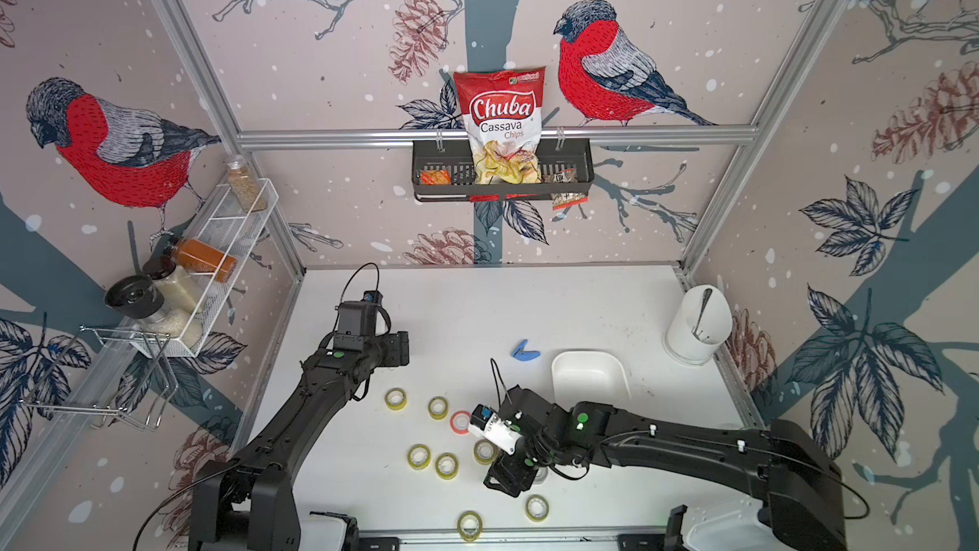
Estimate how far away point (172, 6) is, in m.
0.734
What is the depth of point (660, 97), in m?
0.913
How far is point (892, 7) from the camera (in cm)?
65.3
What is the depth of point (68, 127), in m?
0.589
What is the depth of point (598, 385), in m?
0.982
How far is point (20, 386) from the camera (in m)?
0.526
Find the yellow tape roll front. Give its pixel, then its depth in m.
(536, 505), 0.801 m
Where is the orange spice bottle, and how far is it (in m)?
(195, 256), 0.724 m
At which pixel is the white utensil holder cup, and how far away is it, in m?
(699, 326), 0.976 m
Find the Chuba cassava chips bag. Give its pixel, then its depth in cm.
(501, 109), 81.7 cm
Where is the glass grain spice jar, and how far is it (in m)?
(246, 191), 0.866 m
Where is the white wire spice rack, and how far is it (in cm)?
(217, 251), 74.6 cm
